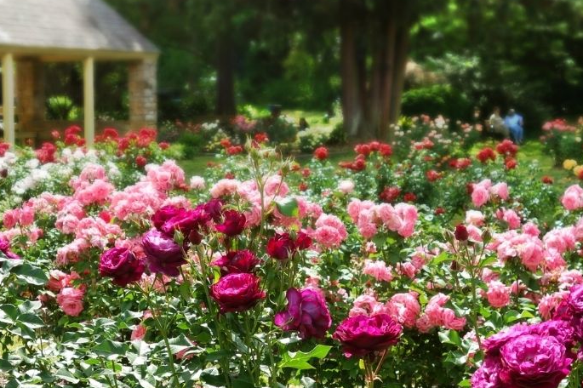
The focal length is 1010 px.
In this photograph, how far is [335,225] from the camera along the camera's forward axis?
3887 millimetres

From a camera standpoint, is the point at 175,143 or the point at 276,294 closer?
the point at 276,294

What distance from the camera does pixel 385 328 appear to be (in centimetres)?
235

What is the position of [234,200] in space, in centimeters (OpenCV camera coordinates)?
(-19, 2, 325)

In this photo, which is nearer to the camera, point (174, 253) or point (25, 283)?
point (174, 253)

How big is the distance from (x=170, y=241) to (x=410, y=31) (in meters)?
22.7

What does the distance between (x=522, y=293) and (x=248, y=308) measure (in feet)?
6.83

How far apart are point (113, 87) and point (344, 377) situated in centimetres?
2530

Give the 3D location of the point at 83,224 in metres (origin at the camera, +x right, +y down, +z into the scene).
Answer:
(-0.85, 0.12, 4.10)

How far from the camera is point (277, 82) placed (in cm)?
3883

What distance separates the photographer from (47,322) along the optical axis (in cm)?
425

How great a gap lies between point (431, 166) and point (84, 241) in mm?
7269

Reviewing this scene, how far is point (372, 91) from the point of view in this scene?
23.9 metres

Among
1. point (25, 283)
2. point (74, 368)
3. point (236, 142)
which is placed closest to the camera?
point (74, 368)

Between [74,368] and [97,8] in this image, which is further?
[97,8]

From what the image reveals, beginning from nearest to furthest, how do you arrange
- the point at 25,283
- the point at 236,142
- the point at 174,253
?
the point at 174,253
the point at 25,283
the point at 236,142

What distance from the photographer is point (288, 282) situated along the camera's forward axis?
115 inches

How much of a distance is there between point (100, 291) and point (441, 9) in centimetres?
1832

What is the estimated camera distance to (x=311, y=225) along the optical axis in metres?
4.13

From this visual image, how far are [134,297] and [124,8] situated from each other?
23.5 meters

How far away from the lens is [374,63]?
23.6 m

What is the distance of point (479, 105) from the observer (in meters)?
30.2

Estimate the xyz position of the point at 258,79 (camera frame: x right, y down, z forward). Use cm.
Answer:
(-128, -431, 3839)
